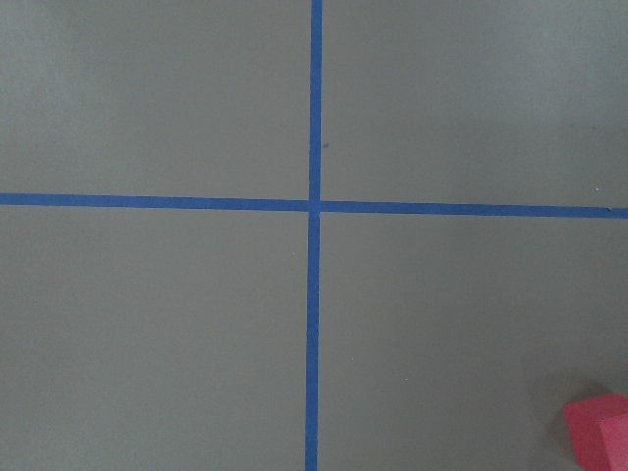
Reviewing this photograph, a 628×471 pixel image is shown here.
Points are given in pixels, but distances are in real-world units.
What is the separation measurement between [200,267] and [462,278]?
226mm

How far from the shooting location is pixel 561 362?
39.2cm

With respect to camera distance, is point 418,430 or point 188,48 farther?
point 188,48

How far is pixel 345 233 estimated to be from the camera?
0.396m

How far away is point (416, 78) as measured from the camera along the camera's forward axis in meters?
0.415

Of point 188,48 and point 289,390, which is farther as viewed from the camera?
point 188,48

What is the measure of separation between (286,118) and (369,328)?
198mm

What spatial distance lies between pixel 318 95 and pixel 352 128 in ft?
0.139

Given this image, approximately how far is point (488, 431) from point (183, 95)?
390mm

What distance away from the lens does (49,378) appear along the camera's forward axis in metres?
0.370

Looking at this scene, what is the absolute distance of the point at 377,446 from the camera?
377 mm

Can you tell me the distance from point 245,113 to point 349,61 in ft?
0.347

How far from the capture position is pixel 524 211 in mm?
406

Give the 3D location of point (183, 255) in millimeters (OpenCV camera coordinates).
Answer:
(-110, 15, 387)

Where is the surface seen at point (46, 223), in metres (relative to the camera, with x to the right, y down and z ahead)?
(-0.226, -0.012, 0.384)

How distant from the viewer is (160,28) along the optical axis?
0.407 metres

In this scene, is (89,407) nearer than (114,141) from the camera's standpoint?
Yes

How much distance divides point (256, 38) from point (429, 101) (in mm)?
166

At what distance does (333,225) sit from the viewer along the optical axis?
39.6cm

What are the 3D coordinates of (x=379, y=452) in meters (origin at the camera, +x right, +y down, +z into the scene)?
(0.054, 0.178, 0.376)

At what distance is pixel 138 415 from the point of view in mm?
370
